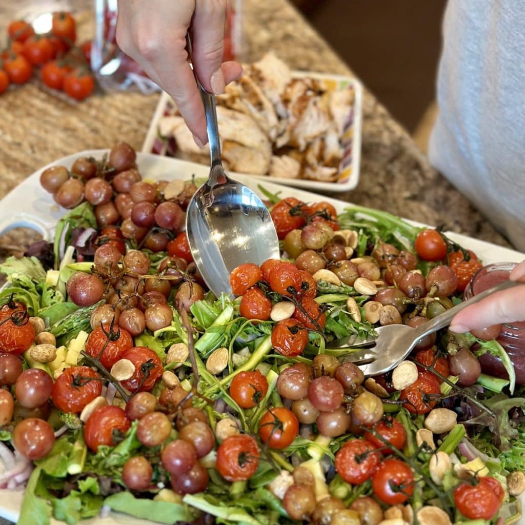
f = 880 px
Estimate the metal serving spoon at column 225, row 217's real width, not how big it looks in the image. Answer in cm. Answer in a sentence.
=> The true width of the metal serving spoon at column 225, row 217 is 6.0 cm.
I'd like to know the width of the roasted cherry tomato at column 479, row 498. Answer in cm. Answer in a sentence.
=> The roasted cherry tomato at column 479, row 498 has a width of 2.9 cm.
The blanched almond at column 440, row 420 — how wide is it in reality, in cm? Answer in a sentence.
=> The blanched almond at column 440, row 420 is approximately 1.6 cm in width.
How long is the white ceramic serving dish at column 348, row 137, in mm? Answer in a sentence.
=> Measured end to end, the white ceramic serving dish at column 348, row 137 is approximately 192 mm.
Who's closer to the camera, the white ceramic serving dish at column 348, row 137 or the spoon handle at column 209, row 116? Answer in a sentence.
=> Out of the white ceramic serving dish at column 348, row 137 and the spoon handle at column 209, row 116, closest to the camera is the spoon handle.
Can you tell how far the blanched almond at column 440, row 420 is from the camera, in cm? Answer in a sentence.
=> The z-distance from the camera to the blanched almond at column 440, row 420 is 56.1 cm.
